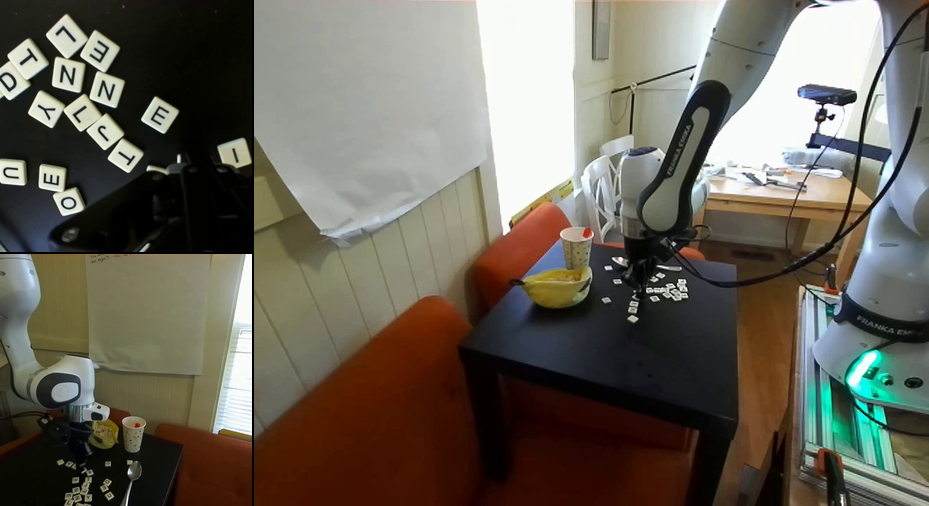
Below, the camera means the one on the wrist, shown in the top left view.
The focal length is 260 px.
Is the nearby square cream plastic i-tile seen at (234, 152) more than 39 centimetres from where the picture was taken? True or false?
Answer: False
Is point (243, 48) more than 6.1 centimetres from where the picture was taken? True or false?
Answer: True
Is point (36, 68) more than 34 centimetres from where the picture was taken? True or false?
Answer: False
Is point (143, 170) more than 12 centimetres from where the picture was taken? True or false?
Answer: True
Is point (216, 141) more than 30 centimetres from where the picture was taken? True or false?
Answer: False
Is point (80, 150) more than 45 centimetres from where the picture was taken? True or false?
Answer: False
